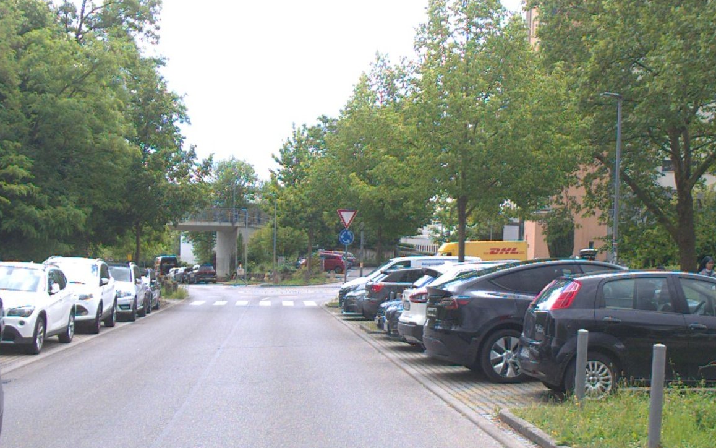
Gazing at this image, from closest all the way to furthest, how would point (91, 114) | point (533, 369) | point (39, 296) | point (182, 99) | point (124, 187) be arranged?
point (533, 369) < point (39, 296) < point (91, 114) < point (124, 187) < point (182, 99)

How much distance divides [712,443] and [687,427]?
305mm

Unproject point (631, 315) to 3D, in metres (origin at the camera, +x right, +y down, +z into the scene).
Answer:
(3.03, 0.96, 11.09)

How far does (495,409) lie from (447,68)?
553 inches

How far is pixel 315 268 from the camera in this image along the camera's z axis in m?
77.5

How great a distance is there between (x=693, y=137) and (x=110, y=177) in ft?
79.9

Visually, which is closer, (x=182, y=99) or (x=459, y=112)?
(x=459, y=112)

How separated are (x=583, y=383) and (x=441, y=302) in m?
4.07

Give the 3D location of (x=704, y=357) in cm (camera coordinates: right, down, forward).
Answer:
(384, 141, 1107)

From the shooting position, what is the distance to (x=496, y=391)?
488 inches

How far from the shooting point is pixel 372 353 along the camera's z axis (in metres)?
18.7

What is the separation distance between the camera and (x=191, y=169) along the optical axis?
39767 mm

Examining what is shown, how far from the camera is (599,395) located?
904 cm

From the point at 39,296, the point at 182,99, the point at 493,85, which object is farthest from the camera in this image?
the point at 182,99

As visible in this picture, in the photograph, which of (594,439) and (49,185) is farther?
(49,185)

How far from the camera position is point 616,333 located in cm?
1113

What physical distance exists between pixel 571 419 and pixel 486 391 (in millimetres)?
3474

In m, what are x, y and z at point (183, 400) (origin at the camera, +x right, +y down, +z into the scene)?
(-2.11, 2.04, 12.00)

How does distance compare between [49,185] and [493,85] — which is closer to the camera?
[493,85]

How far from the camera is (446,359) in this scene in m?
13.8

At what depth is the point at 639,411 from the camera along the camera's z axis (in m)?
8.82

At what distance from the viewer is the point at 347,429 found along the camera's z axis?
9.78 m

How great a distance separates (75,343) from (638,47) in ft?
84.5
